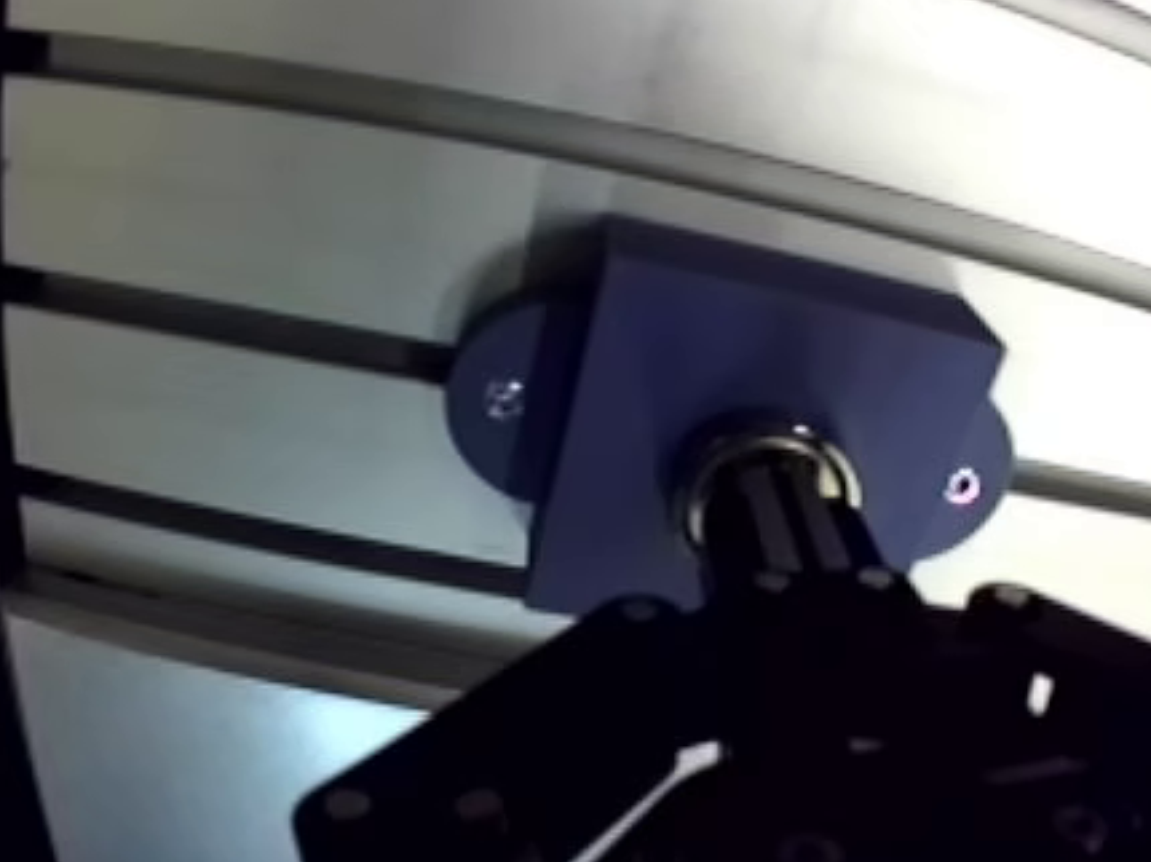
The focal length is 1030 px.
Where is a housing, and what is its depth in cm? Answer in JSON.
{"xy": [630, 381], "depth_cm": 17.8}
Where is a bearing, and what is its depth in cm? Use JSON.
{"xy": [758, 440], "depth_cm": 17.8}
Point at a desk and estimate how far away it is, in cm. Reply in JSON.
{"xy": [242, 178], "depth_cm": 18.4}
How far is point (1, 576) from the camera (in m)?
0.221
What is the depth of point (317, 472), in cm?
21.5
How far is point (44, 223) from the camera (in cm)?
18.5
